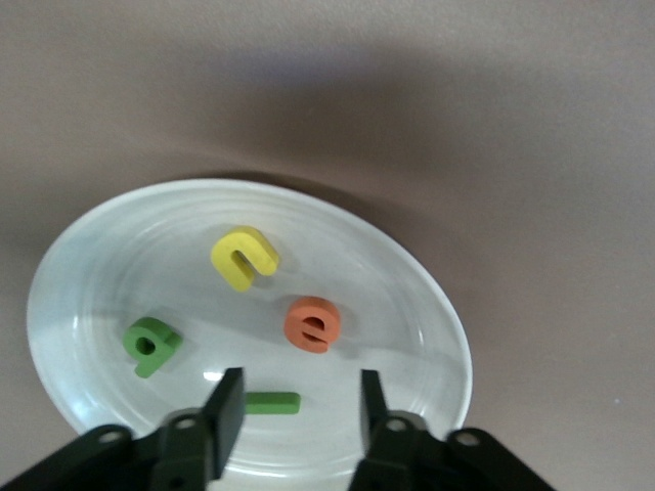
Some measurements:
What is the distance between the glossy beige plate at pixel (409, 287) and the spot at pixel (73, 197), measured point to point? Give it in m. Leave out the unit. 0.150
